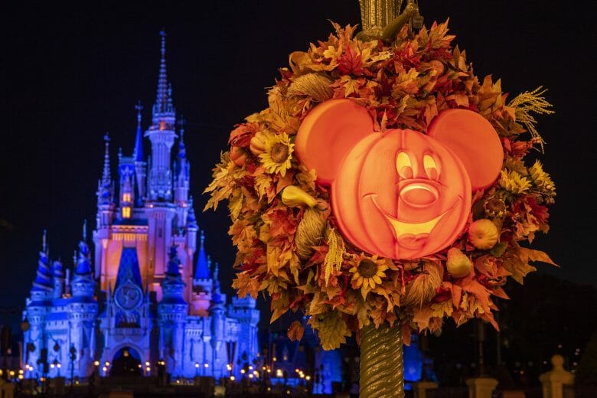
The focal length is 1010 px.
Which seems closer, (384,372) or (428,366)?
(384,372)

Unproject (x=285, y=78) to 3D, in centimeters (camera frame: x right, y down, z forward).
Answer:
(-6, -59, 491)

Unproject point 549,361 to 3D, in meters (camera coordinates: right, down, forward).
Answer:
(14.20, 9.22, 57.09)

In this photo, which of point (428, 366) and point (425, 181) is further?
point (428, 366)

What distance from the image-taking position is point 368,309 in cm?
456

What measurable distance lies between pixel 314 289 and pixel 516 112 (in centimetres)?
137

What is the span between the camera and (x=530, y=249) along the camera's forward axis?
15.5 feet

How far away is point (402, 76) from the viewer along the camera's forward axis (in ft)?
15.3

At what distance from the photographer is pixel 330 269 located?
14.5 feet

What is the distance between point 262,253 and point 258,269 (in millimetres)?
79

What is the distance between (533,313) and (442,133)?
52399mm

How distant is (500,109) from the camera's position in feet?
16.1

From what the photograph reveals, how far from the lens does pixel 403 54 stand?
4723mm

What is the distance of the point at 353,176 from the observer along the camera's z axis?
4.59 metres

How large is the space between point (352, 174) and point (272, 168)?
36cm

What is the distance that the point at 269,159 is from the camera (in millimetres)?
4637

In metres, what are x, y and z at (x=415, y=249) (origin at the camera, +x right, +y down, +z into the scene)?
(0.54, 0.23, 4.59)

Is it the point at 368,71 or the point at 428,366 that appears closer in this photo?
the point at 368,71

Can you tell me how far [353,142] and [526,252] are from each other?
0.96 metres

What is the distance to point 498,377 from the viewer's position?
3469cm

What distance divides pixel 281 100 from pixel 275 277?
84 cm
